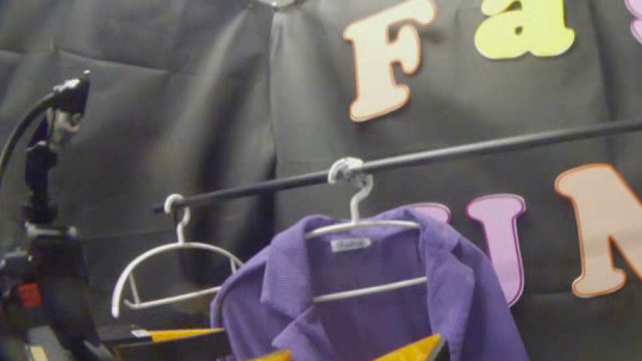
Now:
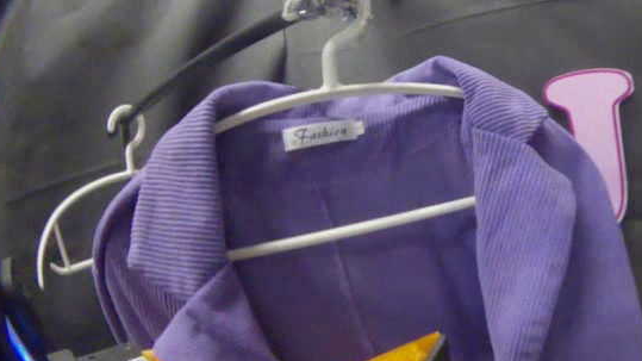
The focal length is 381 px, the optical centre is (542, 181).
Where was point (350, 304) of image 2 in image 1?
[360, 331]
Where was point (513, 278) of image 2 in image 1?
[446, 315]
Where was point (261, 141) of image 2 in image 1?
[321, 246]
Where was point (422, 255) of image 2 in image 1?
[396, 306]
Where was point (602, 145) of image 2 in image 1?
[504, 245]
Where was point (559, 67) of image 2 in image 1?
[476, 191]
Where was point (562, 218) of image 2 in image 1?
[468, 289]
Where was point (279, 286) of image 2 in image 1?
[330, 317]
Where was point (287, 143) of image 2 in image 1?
[333, 248]
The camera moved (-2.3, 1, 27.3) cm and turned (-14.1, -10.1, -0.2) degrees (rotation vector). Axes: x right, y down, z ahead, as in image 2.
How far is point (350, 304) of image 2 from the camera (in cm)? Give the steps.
In image 1: (360, 331)
Lens distortion: too large to triangulate
Depth ≈ 23.4 cm
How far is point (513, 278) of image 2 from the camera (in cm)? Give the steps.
In image 1: (446, 315)
Lens distortion: too large to triangulate
Depth ≈ 22.6 cm
